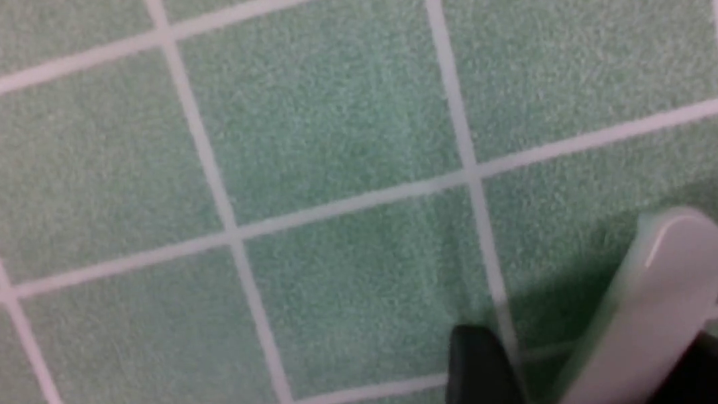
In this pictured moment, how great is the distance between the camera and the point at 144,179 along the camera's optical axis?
111mm

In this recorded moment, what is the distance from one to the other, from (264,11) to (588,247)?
2.77 inches

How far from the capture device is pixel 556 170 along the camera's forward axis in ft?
0.352

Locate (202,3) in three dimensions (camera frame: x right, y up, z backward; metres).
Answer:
(-0.026, 0.033, -0.103)

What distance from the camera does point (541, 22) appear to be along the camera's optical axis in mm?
102

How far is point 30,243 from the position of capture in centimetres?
11.4

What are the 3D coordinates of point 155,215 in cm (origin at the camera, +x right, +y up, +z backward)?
(-3.8, -0.2, -11.2)

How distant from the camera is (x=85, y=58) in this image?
10.6cm

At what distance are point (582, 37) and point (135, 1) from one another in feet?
0.247

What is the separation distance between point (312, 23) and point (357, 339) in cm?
5.8

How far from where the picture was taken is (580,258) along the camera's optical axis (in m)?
0.111

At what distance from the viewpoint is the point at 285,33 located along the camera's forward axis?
104 mm

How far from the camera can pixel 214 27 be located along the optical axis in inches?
4.09

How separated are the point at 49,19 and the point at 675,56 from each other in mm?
106

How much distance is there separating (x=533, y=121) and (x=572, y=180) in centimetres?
1.3

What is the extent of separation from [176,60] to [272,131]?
0.020 metres

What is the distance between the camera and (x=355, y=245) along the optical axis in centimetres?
11.2

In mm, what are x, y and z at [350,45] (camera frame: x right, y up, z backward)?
(-1, 26, -104)
